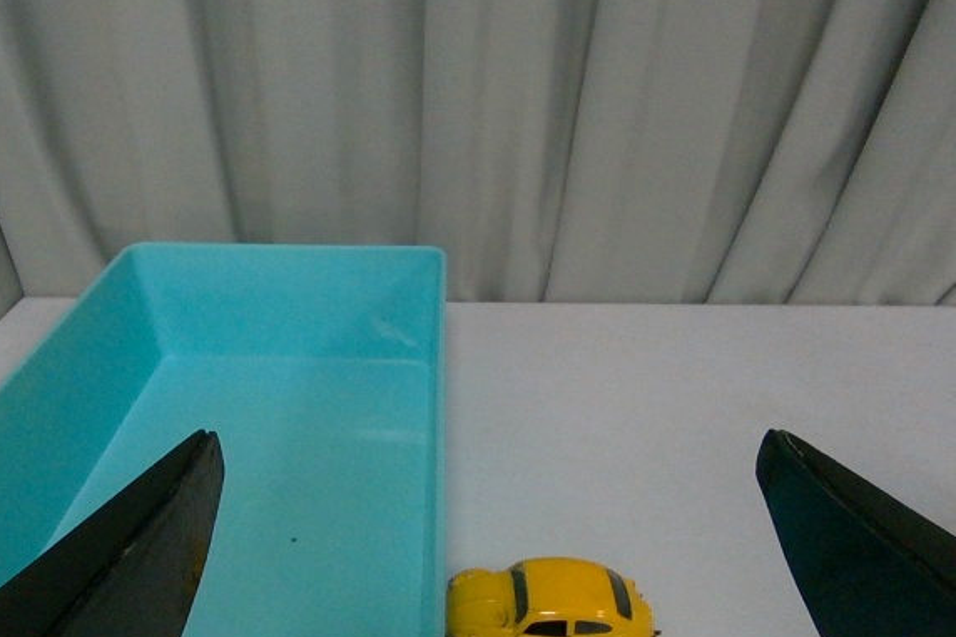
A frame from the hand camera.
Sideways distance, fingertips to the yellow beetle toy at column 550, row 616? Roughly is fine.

Maybe 5 centimetres to the right.

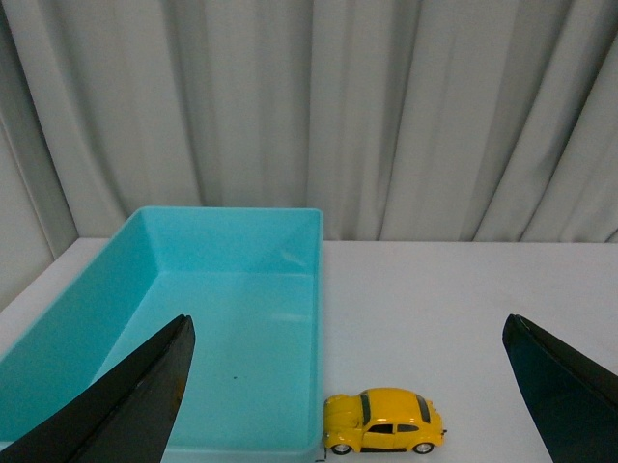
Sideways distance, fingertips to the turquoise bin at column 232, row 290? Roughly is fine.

Maybe 11 centimetres to the left.

